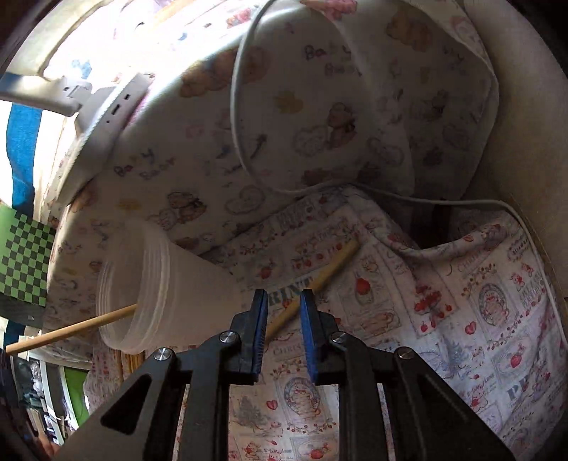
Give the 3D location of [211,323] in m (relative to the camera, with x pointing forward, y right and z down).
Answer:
(0.159, -0.058, 0.067)

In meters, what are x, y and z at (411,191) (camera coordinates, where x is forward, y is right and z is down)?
(0.181, 0.124, -0.046)

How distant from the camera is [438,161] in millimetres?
190

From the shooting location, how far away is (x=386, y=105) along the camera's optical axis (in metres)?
0.107

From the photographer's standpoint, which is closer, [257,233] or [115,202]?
[115,202]

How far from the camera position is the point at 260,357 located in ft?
0.246

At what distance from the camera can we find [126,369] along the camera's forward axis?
228 mm

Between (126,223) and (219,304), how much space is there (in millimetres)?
102

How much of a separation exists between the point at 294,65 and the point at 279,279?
0.156m

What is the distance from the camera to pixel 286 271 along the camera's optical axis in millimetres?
179

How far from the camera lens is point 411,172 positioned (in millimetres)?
163

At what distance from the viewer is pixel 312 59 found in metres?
0.088

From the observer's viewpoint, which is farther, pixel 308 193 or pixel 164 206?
pixel 308 193

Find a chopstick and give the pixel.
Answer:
(71, 329)

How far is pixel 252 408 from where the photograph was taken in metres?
0.141

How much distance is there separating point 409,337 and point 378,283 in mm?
44

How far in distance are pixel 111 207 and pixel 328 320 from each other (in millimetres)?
162

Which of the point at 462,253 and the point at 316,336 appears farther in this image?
the point at 462,253
